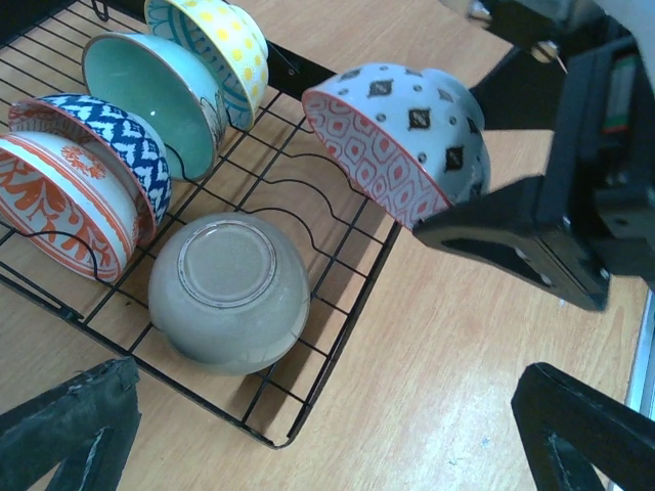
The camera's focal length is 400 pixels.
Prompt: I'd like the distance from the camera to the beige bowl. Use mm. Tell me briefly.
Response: 235 mm from the camera.

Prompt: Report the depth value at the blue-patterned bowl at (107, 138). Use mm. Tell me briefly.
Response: Maybe 232 mm.

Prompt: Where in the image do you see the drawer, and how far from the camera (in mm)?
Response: This photo doesn't show any drawer.

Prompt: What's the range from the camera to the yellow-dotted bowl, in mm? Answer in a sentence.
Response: It's about 286 mm away.

